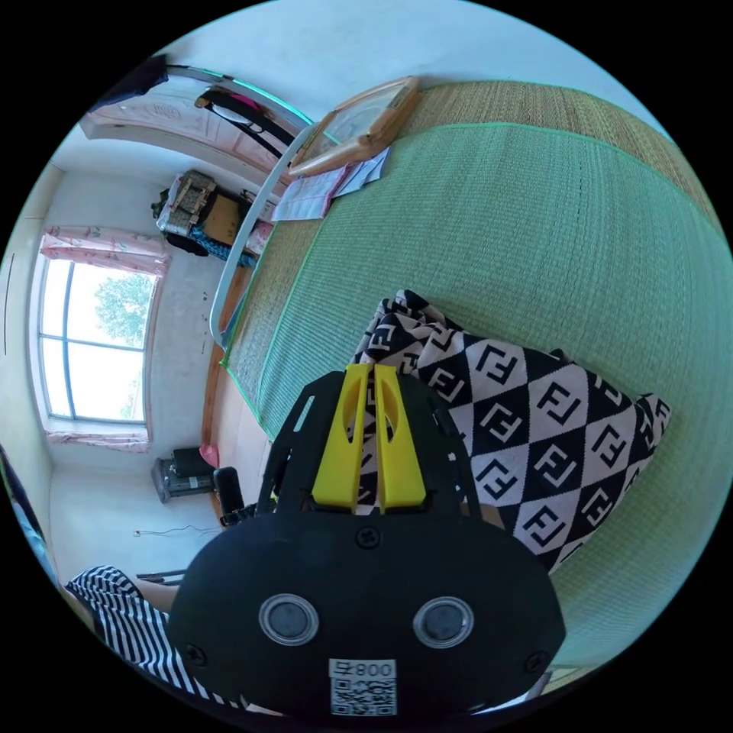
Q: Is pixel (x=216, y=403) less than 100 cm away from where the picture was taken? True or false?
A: false
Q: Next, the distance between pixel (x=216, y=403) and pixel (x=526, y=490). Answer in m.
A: roughly 4.125 m
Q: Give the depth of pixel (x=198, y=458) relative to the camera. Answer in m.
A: roughly 3.142 m
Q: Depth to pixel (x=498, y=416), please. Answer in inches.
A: roughly 7.7 in
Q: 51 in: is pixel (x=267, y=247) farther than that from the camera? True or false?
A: false
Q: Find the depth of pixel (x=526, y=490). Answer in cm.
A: roughly 16.9 cm
